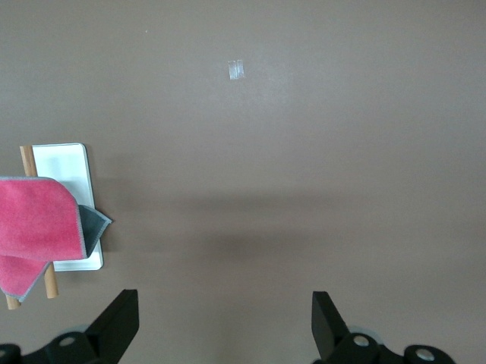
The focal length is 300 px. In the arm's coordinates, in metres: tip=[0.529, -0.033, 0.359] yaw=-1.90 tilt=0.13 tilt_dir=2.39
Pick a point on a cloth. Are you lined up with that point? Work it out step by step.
Cloth: pixel (46, 229)
Where the gripper would land: (250, 178)
Offset right in the image ≈ -0.303 m
Offset up in the image ≈ -0.054 m
Image right, in the arm's axes = (cos(yaw), sin(yaw)) = (cos(-1.90), sin(-1.90)) = (-0.323, -0.946)
Image up, in the arm's axes = (-sin(yaw), cos(yaw)) = (0.946, -0.323)
Move = offset right * image right + offset up * image up = -0.303 * (-0.323, -0.946) + (-0.054) * (0.946, -0.323) = (0.047, 0.304) m
Target = tip + move = (0.529, -0.033) + (0.047, 0.304) = (0.576, 0.271) m
Distance to move = sqrt(0.047^2 + 0.304^2) = 0.308 m
Lined up (within 0.02 m)? 0.308 >= 0.02, so no
